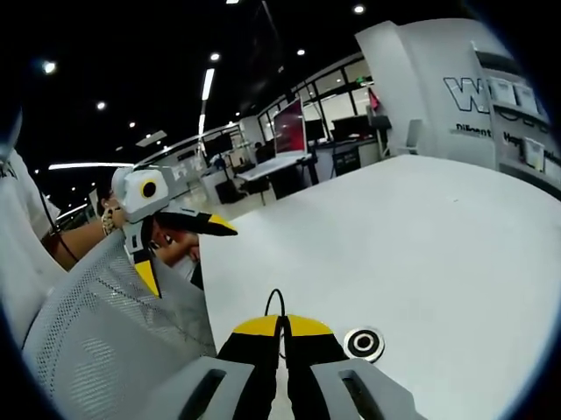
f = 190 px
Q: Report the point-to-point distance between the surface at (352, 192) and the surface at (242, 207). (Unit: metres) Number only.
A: 2.421
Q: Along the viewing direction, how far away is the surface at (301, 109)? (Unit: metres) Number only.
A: 0.565
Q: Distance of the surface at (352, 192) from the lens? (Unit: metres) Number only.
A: 0.524
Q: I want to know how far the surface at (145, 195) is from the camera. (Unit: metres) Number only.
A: 0.199
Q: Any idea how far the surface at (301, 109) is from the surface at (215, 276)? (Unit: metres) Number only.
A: 0.592
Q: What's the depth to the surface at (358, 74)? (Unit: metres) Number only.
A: 2.058
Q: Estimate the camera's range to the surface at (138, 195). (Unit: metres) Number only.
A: 0.190
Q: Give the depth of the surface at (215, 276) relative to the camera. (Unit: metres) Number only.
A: 0.323
